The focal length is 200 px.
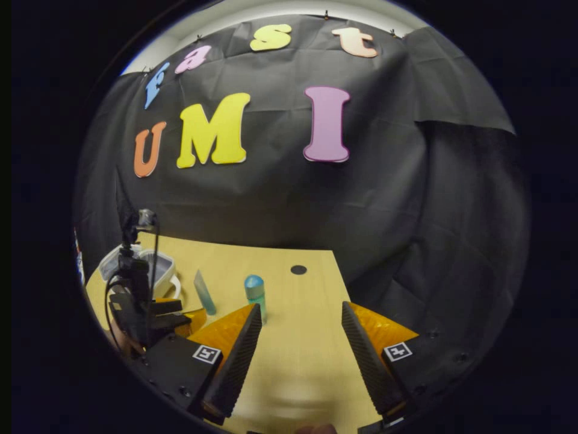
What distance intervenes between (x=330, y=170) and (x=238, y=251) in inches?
19.88

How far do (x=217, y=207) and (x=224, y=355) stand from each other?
0.750m

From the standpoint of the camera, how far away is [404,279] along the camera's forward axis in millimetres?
792

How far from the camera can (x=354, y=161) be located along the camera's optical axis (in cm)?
67.6

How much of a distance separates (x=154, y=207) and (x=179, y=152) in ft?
1.076

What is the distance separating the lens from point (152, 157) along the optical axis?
72.6 centimetres

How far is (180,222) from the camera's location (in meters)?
0.818

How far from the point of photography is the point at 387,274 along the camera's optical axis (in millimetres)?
837

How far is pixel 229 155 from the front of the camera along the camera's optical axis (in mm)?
691

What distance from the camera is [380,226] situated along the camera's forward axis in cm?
75.0

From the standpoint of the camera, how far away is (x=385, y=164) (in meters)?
0.677

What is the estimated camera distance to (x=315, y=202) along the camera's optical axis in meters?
0.731

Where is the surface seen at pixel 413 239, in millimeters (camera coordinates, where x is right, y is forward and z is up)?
(567, 764, -104)

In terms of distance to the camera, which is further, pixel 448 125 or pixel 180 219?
pixel 180 219

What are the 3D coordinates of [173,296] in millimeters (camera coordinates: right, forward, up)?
(-356, 477, -259)

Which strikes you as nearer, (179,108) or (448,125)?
(448,125)

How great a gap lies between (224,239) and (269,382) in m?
0.662

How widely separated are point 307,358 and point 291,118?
80.4 cm

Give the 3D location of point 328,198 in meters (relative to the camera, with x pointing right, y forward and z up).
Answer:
(0.147, 0.725, 0.080)

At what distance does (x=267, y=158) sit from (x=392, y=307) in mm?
999
